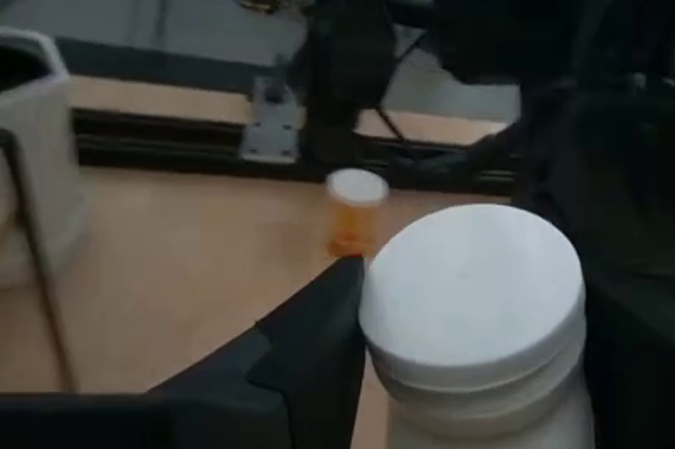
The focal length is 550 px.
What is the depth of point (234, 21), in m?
3.037
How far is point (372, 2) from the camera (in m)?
0.463
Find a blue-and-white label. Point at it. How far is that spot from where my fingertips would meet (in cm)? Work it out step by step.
Where the fingertips would meet: pixel (470, 284), depth ≈ 11.0 cm
Blue-and-white label: pixel (468, 322), depth ≈ 8.1 cm
Ahead = object depth − fingertip depth = 8.1 − 11.0 = -2.9 cm
Right of the fingertips ≈ -0.3 cm
Down from the fingertips ≈ 0.1 cm
Straight-line distance = √(ahead² + right² + down²) = √((-2.9)² + (-0.3)² + 0.1²) = 2.9 cm
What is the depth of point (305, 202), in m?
0.513
